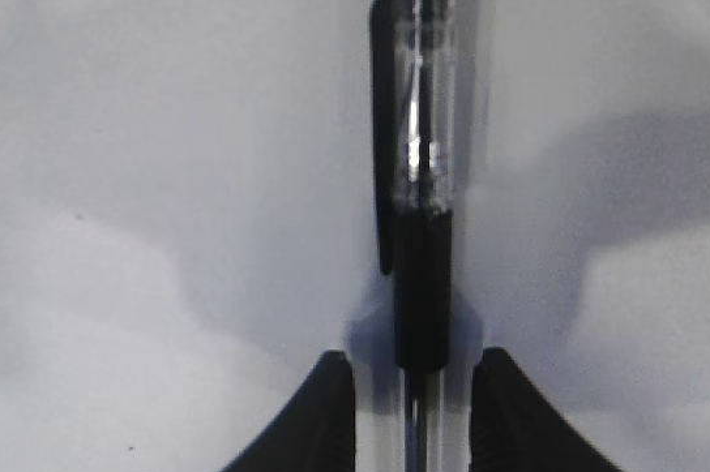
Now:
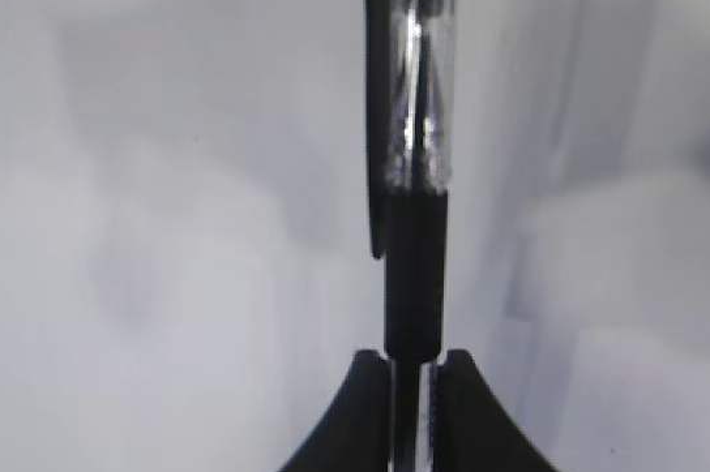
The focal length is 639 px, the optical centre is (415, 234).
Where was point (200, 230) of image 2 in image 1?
[116, 354]
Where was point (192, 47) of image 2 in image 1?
[69, 138]
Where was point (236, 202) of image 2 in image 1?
[157, 322]
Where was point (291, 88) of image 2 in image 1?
[211, 184]
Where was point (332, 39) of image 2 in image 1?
[258, 123]
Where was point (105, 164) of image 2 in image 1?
out of view
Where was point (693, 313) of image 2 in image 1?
out of view
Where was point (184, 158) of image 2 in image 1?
[82, 273]
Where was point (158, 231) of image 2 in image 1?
[63, 357]
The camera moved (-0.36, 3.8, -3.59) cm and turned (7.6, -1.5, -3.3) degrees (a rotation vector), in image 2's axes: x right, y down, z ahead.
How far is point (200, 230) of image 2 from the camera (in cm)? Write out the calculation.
Match in image 1: (116, 354)
Lens distortion: small
Corrected for the turn = (116, 354) rotated by (-7.6, 1.5, 3.3) degrees = (118, 425)
Shift in y = 425 - 230 = 195 px
Pixels from centre = 425 - 234 = 191 px
Depth = (focal length * move down - pixels from centre * move ahead) / shift = (639 * 3.8 - 191 * (-3.59)) / 195 = (2428.2 - (-685.69)) / 195 = 3113.89 / 195 = 16.0 cm
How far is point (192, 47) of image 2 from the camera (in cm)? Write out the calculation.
Match in image 1: (69, 138)
Lens distortion: small
Corrected for the turn = (69, 138) rotated by (-7.6, 1.5, 3.3) degrees = (98, 205)
Shift in y = 205 - 47 = 158 px
Pixels from centre = 205 - 234 = -29 px
Depth = (focal length * move down - pixels from centre * move ahead) / shift = (639 * 3.8 - (-29) * (-3.59)) / 158 = (2428.2 - 104.11) / 158 = 2324.09 / 158 = 14.7 cm
